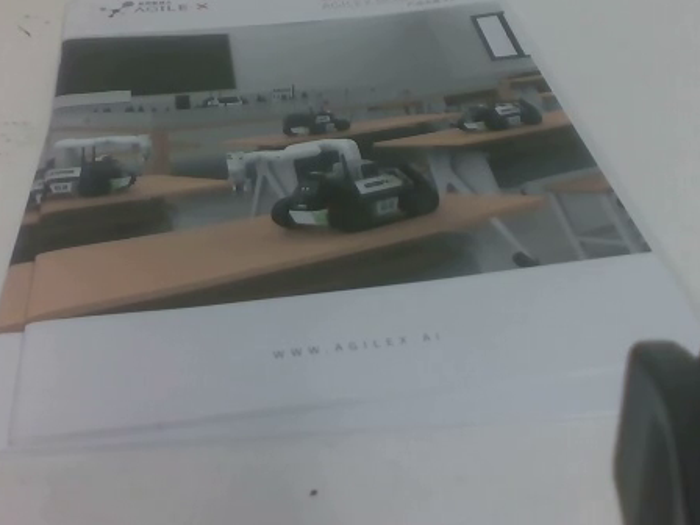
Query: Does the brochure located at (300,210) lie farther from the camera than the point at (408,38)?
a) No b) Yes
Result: a
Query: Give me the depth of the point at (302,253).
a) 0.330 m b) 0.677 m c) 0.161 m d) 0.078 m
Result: a
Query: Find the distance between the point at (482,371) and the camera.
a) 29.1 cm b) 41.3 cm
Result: a
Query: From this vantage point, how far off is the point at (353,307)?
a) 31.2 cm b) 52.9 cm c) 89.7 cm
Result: a
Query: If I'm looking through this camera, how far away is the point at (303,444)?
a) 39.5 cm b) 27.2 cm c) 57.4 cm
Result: b
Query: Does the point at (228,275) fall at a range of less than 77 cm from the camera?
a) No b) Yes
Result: b
